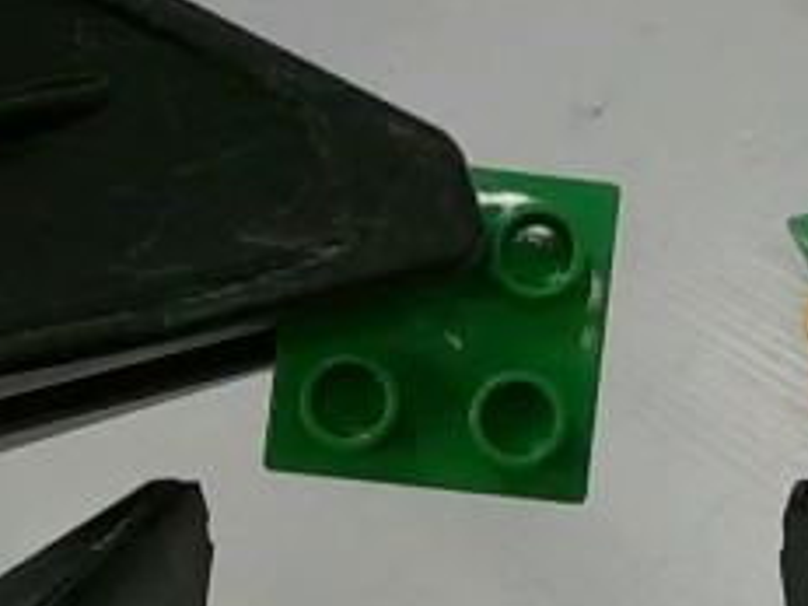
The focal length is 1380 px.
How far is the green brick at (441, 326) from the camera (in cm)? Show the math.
Real size ≈ 2.6 cm
Endpoints: (333, 314), (604, 345)
Size in the image = √((604 − 333)² + (345 − 314)²) = 273 px
Distance = focal length × real size / size in the image = 1380 × 2.6 / 273 = 13.1 cm
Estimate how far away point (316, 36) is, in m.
0.569
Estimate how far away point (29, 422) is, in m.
0.143
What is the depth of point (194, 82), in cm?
12.5
